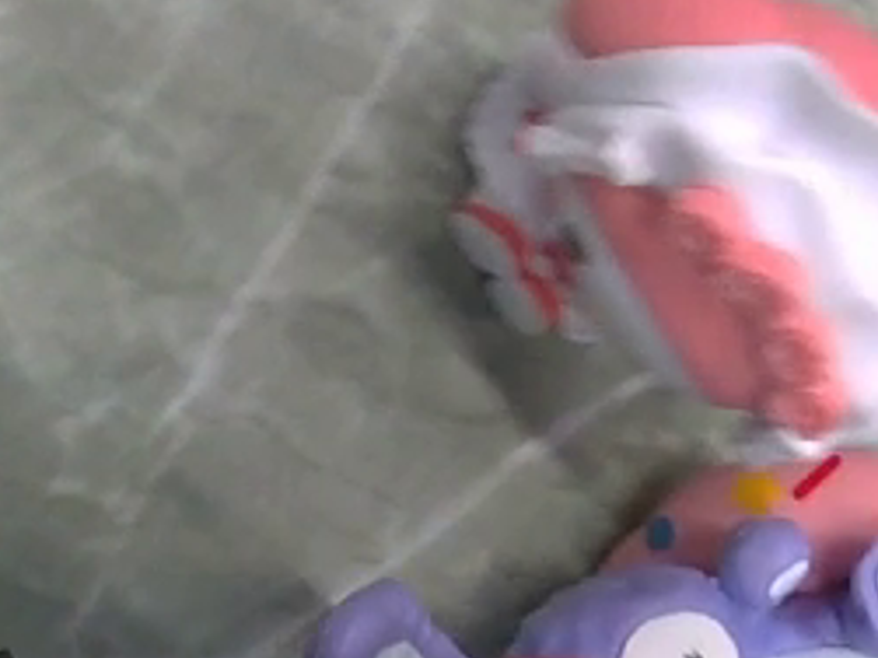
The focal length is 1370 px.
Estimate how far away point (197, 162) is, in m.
0.158
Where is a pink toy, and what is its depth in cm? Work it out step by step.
Location: (722, 187)
Endpoints: (661, 371), (821, 9)
Apparent size = √((821 - 661)² + (371 - 9)²) = 396 px
Actual size ≈ 3.7 cm
Depth = focal length × actual size / apparent size = 1370 × 3.7 / 396 = 12.8 cm
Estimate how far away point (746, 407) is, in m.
0.136
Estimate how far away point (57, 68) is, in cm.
15.0
